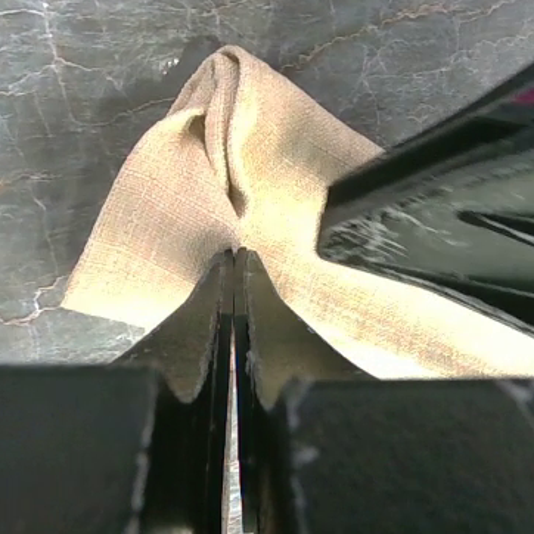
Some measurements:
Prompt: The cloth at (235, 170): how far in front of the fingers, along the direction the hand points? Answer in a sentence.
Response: The remaining forward travel before the fingers are even with the cloth at (235, 170) is 1.9 cm.

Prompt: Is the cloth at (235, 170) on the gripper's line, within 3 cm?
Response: yep

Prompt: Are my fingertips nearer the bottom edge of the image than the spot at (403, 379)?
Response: Nope.

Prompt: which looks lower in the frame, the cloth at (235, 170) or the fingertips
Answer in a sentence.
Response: In the frame, the fingertips appear lower than the cloth at (235, 170).

